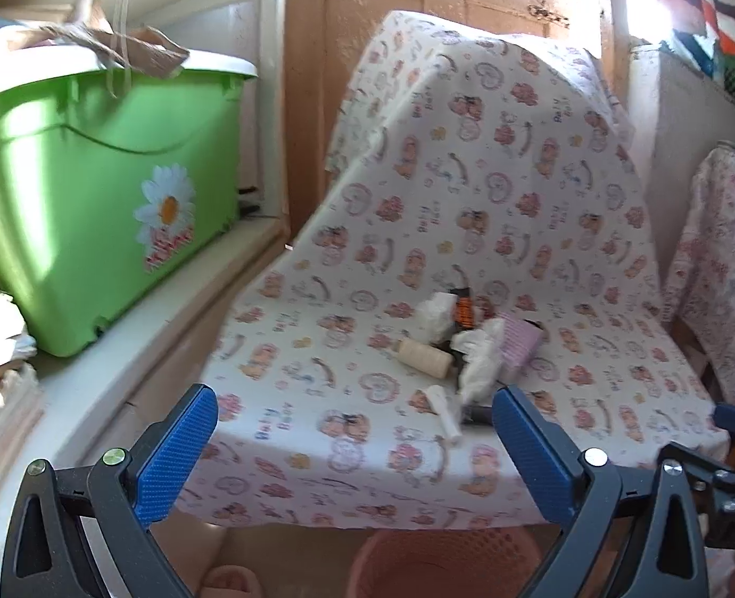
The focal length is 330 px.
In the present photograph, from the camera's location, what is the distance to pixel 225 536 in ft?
1.469

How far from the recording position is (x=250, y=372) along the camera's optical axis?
0.272 m

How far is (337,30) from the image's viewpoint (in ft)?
1.729

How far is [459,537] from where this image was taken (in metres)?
0.390

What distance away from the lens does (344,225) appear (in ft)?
1.129

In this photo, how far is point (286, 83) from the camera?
58.2cm

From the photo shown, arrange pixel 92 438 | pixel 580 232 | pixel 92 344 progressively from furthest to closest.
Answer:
pixel 580 232
pixel 92 344
pixel 92 438

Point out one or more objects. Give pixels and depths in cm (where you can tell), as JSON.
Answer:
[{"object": "bin", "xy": [441, 576]}, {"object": "pink slipper", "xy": [231, 589]}, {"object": "green tub", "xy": [90, 203], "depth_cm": 20.0}]

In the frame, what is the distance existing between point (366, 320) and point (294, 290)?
99 mm

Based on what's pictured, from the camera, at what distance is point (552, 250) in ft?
1.209

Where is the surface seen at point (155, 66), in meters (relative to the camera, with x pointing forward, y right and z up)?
(0.171, -0.169, 0.187)

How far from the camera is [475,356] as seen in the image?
0.258 metres

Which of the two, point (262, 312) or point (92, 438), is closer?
point (92, 438)

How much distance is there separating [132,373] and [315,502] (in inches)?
8.40

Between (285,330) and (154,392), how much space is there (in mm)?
157

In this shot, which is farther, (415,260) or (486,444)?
(415,260)

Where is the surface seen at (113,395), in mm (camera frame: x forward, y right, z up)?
(213, -220, -86)

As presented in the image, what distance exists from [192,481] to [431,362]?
247 mm
